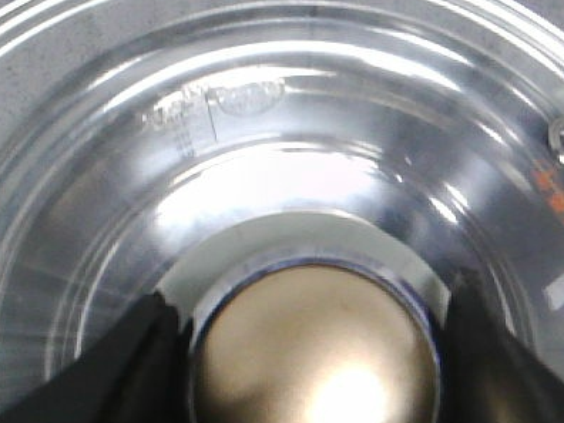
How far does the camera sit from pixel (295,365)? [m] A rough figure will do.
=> 0.11 m
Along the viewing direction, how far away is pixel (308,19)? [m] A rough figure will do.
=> 0.19 m
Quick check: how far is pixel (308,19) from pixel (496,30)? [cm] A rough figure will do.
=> 5 cm
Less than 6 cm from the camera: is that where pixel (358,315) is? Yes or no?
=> No
